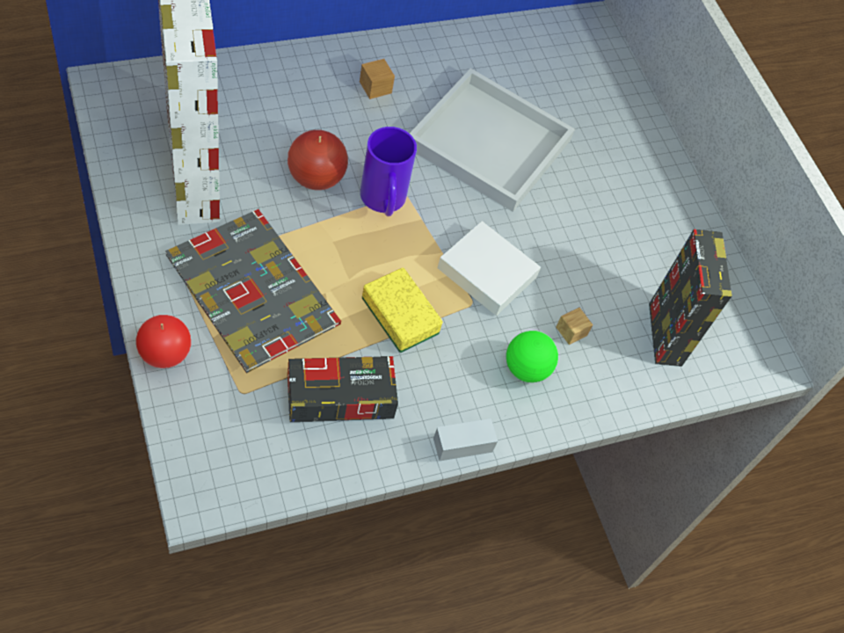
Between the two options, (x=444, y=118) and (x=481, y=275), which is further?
(x=444, y=118)

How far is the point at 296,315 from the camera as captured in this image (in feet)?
4.630

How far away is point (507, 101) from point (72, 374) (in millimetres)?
1127

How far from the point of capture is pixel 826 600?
2238 mm

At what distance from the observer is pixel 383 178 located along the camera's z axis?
4.809 ft

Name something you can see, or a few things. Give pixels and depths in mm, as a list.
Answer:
- box (341, 389): 1327 mm

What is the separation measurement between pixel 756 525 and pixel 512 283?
1.128 meters

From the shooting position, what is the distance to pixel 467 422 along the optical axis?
52.89 inches

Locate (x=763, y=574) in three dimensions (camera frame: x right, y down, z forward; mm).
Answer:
(697, 527, 2248)

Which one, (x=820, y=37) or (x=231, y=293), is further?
(x=820, y=37)

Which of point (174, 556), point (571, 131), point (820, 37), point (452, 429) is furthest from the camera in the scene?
point (820, 37)

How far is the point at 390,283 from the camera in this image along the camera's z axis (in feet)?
4.697

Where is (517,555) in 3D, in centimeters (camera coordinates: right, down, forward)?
(19.0, 47.5, 219.3)

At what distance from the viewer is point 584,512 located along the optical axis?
2.263 meters

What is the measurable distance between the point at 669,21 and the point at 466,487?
103.4 cm

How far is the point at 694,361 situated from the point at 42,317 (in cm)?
143.6

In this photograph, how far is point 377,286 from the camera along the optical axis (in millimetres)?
1427

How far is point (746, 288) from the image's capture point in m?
1.554
